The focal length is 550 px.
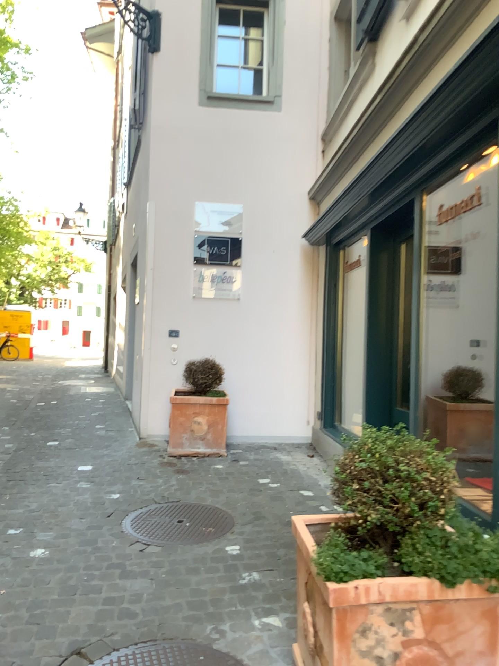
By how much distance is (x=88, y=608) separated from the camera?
246cm

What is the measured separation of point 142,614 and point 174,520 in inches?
42.0

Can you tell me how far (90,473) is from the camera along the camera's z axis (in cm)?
441

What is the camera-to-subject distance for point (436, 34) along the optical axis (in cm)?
282

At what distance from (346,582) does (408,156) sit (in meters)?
2.29

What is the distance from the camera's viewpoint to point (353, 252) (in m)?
4.89

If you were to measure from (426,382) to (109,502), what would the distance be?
225 centimetres

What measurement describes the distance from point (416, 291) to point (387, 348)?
105 centimetres

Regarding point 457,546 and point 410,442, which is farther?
point 410,442

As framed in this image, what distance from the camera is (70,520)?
345 centimetres

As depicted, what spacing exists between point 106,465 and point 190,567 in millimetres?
1991

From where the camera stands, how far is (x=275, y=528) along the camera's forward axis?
338 cm

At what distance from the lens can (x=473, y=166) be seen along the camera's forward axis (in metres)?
2.70

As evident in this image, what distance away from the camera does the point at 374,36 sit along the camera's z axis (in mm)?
4047

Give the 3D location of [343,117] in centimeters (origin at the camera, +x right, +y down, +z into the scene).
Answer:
(80, -184, 477)

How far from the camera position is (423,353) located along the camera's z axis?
3348 mm

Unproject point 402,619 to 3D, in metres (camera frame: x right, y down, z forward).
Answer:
(0.45, 0.85, 1.63)

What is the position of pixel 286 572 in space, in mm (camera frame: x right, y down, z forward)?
(181, 1235, 2836)

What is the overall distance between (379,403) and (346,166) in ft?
6.42
